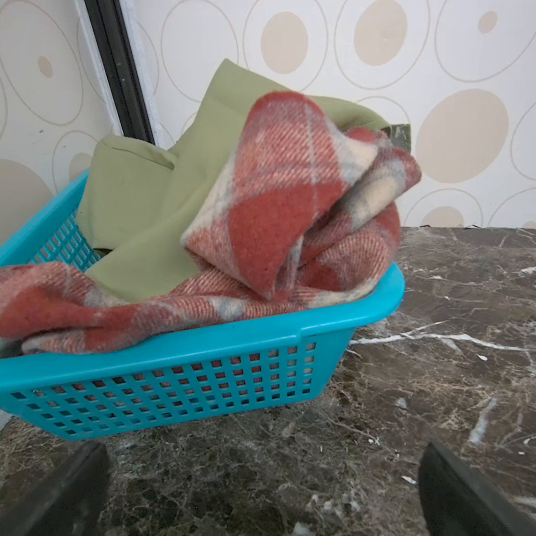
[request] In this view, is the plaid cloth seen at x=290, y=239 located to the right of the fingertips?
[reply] yes
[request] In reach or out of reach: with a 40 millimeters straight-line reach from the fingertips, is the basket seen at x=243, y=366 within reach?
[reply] no
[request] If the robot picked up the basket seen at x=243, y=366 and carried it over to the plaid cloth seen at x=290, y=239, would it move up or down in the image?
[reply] up
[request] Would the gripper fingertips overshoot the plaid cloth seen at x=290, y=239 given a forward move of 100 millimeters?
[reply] yes
